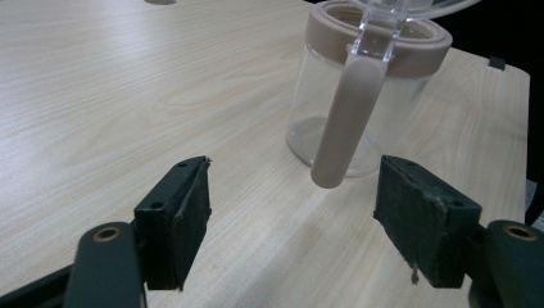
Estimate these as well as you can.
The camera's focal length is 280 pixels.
The brown handle has a width of 0.7in.
The overall length of the brown handle works out to 2.7in.
The depth of the jug is 4.6in.
The distance from the brown handle seen at [365, 68] to the jug seen at [376, 46] is 0.5in.
